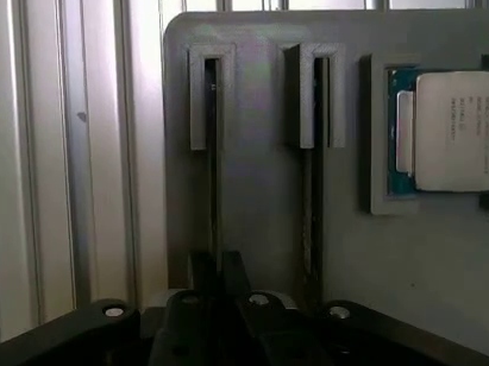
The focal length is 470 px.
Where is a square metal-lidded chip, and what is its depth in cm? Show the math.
Position in the image: (468, 115)
Opposite edges: (468, 71), (468, 190)
Apparent span = 190 - 71 = 119 px
Real span ≈ 4.2 cm
Distance = focal length × real span / apparent span = 470 × 4.2 / 119 = 16.6 cm
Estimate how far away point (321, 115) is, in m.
0.153
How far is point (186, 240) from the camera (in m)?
0.180
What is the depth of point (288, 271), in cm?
17.8
